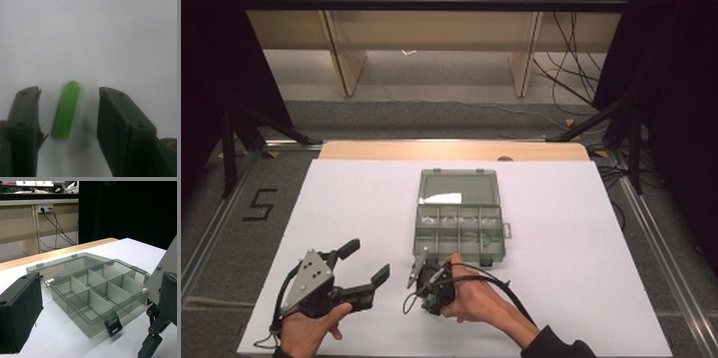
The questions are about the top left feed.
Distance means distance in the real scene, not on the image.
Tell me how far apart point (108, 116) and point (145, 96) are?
39mm

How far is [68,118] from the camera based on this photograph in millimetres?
108

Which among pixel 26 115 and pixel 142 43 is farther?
pixel 142 43

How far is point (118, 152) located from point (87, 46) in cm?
5.5

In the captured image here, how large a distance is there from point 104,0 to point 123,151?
75mm

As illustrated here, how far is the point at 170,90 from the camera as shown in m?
0.12

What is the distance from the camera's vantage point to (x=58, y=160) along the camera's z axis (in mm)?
109

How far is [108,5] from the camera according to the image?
11.9 cm

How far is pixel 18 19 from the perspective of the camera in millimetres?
110

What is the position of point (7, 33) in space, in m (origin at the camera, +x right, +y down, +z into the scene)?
(-0.037, -0.026, 0.109)

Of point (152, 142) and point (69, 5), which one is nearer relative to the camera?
point (152, 142)

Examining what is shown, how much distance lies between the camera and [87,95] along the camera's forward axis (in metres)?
0.11

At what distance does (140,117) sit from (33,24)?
6.6 centimetres

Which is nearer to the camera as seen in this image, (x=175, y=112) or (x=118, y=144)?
(x=118, y=144)

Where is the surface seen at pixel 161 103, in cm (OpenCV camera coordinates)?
(3.3, 0.7, 11.9)

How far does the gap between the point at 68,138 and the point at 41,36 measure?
0.157 ft

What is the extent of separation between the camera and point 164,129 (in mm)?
119

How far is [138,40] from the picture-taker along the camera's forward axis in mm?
120

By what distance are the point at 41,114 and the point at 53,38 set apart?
0.04 metres

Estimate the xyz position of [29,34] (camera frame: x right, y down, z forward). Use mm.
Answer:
(-27, -25, 111)

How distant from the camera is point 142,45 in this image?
120 mm
